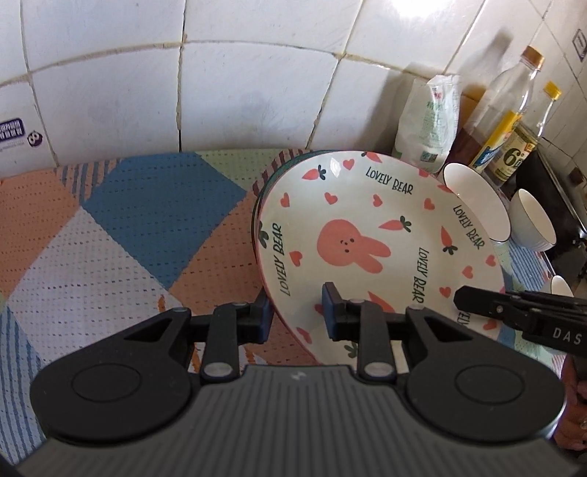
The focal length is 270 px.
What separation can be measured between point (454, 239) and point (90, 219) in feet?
1.041

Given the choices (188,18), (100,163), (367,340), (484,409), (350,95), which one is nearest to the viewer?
(484,409)

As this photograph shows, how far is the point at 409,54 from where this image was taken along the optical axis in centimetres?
24.3

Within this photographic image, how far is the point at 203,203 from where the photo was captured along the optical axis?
0.799ft

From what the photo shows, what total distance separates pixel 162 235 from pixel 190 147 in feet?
0.357

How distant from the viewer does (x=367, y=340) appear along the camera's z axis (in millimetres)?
74

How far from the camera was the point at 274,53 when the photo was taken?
214mm

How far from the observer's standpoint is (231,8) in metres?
0.164

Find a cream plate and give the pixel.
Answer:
(367,242)

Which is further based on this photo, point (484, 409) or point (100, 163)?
point (100, 163)

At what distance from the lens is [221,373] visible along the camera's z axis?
6.0 cm

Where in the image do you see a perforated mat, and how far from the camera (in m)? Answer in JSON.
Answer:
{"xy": [121, 228], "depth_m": 0.207}

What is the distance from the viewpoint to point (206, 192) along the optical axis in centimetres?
25.1

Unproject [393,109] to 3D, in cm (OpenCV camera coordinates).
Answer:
(12.4, -15.3, 31.0)

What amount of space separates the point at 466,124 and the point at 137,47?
42.0cm

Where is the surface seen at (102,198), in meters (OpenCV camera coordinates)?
(-0.185, -0.030, 0.214)

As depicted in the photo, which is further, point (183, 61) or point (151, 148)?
point (151, 148)

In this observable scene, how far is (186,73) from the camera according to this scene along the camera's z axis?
203 millimetres

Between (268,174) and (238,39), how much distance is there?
5.62 inches
